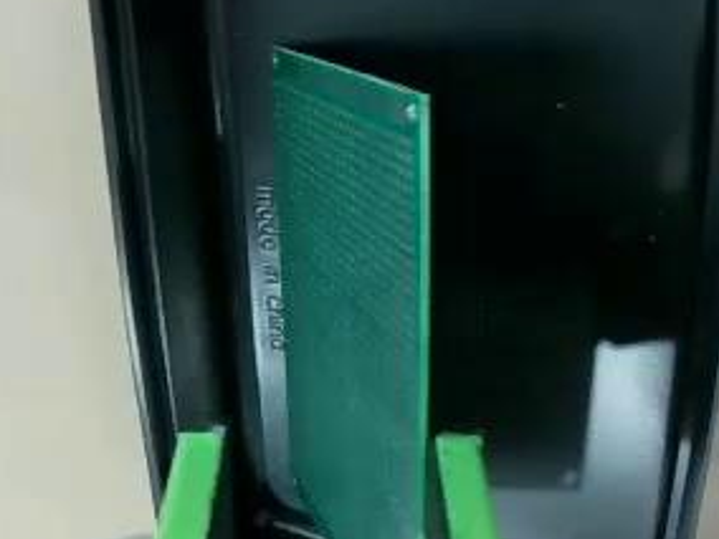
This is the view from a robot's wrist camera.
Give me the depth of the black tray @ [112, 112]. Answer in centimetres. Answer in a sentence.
The black tray @ [112, 112] is at a depth of 20cm.

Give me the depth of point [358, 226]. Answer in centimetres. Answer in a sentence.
Point [358, 226] is at a depth of 17cm.

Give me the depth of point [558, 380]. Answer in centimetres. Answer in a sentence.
Point [558, 380] is at a depth of 20cm.

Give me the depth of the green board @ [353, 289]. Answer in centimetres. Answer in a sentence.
The green board @ [353, 289] is at a depth of 18cm.

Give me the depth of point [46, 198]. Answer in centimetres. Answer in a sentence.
Point [46, 198] is at a depth of 26cm.

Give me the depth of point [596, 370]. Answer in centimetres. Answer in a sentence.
Point [596, 370] is at a depth of 19cm.

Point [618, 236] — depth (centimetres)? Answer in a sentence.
Along the camera's viewing axis, point [618, 236] is 18cm out.

